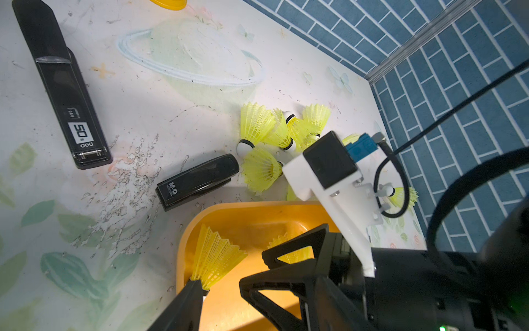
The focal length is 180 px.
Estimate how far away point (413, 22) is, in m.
0.58
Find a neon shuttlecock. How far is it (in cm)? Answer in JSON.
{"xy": [258, 122], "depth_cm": 29.7}
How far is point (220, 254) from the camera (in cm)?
19.6
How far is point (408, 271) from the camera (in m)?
0.12
